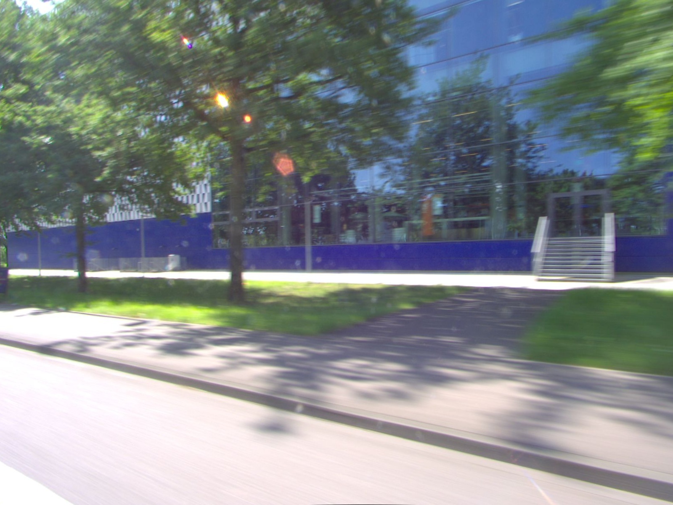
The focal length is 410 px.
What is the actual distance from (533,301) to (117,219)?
43213mm

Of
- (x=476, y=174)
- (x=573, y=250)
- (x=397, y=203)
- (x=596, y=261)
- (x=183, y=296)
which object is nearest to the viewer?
(x=183, y=296)

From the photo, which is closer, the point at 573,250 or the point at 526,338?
the point at 526,338

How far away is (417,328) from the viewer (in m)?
7.76

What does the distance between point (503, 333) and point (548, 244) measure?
1445 centimetres

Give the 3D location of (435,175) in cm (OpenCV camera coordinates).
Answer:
(798, -592, 3264)

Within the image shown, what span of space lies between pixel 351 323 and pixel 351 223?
108 feet

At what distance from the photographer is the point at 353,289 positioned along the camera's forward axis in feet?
54.6

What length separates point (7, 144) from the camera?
16686mm

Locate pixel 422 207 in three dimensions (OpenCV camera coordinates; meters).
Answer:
(7.67, -3.78, 36.11)

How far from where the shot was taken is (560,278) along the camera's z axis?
18565 mm

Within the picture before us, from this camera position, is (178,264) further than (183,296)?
Yes

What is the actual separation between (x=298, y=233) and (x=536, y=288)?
3545cm

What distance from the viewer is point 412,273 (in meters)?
24.8

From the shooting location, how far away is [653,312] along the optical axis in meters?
8.55

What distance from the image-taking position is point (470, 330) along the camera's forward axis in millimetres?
7398

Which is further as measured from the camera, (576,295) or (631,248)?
(631,248)

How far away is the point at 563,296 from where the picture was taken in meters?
11.8

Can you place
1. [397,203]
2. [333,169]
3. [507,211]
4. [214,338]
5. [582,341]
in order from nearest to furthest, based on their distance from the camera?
[582,341]
[214,338]
[333,169]
[507,211]
[397,203]

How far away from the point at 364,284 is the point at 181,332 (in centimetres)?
1077

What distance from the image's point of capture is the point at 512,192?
35.7 meters

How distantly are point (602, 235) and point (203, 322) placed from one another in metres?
19.4

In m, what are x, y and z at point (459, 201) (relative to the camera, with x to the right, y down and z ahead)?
(10.73, -4.22, 35.31)
